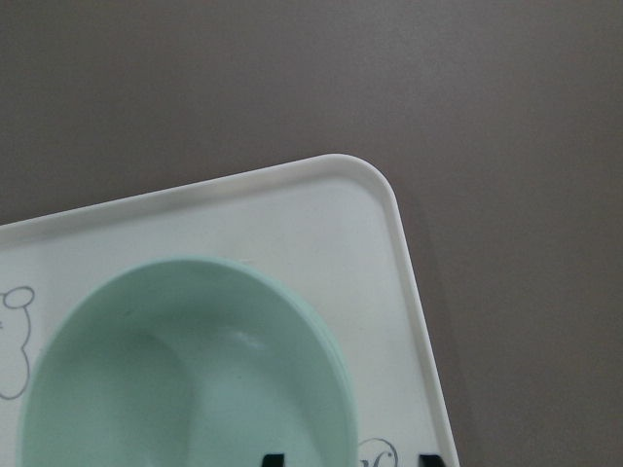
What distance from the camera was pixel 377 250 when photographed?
0.26 m

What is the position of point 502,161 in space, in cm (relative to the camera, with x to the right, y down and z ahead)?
(10.9, -4.1, 25.9)

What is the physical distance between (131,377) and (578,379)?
23.3cm

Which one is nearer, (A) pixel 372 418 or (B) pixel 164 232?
(A) pixel 372 418

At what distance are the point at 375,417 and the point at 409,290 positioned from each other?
0.07m

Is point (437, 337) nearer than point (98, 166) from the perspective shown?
Yes

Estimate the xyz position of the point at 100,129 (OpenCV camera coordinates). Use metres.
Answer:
(-0.130, -0.063, 0.275)

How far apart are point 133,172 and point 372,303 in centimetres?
16.1

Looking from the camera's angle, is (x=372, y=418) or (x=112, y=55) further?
(x=112, y=55)

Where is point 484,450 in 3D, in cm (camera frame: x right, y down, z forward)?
(9.2, 11.7, 24.0)

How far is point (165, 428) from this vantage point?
22.7 centimetres

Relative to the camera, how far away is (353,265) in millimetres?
255

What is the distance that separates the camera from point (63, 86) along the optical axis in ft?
0.92

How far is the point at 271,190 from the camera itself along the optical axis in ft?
0.86

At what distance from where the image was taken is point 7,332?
0.26 meters

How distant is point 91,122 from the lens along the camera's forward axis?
0.28 meters

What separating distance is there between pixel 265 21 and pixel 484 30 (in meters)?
0.13

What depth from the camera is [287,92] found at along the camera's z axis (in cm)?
27.1

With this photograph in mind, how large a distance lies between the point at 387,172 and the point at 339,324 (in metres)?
0.09

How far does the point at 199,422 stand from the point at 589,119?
0.900ft

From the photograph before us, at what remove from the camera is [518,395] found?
0.24 m
